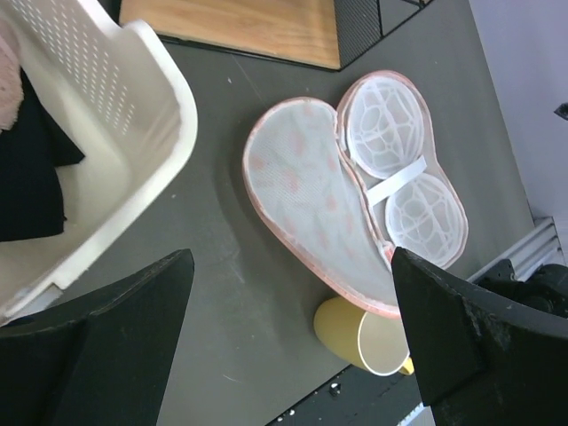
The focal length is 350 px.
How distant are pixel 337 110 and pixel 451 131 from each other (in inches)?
11.02

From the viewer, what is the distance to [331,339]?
40.1cm

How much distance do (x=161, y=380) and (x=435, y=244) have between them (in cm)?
51.5

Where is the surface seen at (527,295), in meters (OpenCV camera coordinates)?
(0.360, 0.124, 0.516)

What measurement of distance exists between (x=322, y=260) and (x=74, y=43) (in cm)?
30.5

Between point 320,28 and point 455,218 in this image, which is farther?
point 455,218

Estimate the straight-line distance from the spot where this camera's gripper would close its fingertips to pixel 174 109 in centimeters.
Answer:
11.5

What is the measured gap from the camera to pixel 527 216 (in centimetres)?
73.3

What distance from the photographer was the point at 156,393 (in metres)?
0.11

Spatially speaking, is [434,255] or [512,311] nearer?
[512,311]

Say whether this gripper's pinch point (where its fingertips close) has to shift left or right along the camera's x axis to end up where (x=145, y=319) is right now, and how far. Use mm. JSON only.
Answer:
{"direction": "left", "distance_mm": 43}

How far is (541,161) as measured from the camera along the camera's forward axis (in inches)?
29.39

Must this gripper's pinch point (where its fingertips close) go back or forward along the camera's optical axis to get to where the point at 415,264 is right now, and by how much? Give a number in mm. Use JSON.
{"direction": "back", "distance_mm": 29}

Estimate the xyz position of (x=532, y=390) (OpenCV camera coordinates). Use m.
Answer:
(0.044, 0.032, 0.063)

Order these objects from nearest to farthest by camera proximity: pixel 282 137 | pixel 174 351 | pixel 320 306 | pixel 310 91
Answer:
pixel 174 351, pixel 282 137, pixel 320 306, pixel 310 91

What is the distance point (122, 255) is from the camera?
34.7cm

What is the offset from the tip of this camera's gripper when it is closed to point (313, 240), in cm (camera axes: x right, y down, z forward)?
(2.9, 1.2, 26.5)

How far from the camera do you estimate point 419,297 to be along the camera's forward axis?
0.381 feet

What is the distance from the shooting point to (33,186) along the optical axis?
0.904 ft

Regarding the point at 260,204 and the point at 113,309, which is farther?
the point at 260,204

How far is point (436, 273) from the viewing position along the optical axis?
10.9cm

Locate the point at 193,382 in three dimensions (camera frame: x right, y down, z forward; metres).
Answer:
(-0.102, 0.180, 0.368)

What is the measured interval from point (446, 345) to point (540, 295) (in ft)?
1.73

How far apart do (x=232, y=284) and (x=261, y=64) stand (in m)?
0.28

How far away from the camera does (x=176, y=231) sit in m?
0.38

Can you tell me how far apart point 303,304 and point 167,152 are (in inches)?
11.82

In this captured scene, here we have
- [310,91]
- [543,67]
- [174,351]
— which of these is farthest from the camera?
[543,67]
